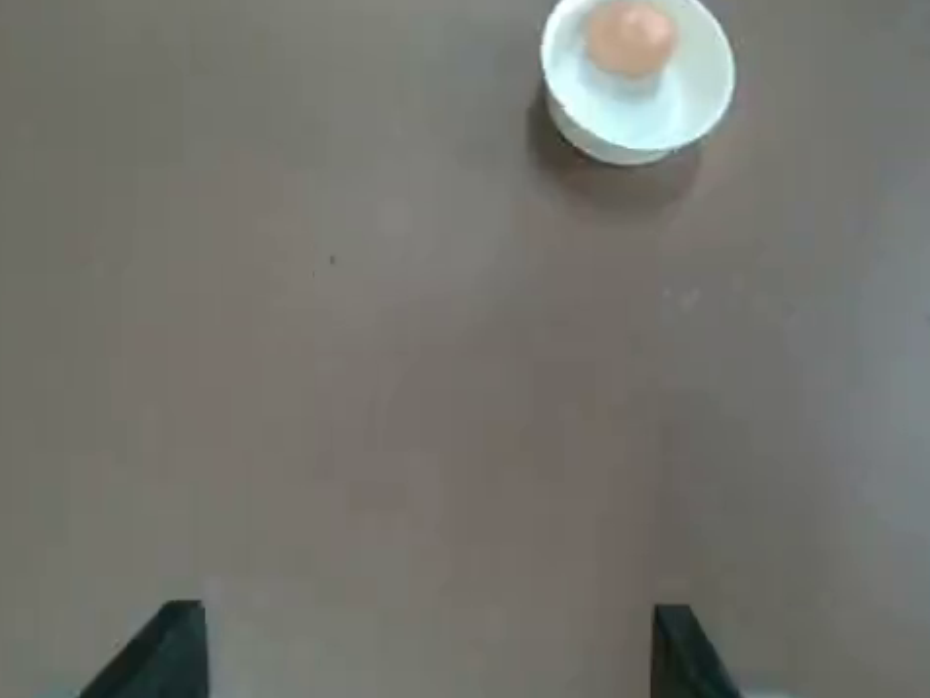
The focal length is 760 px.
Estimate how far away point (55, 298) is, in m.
0.442
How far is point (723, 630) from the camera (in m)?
0.453
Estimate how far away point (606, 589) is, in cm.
44.9
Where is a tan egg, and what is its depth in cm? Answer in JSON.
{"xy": [630, 34], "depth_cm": 47.2}
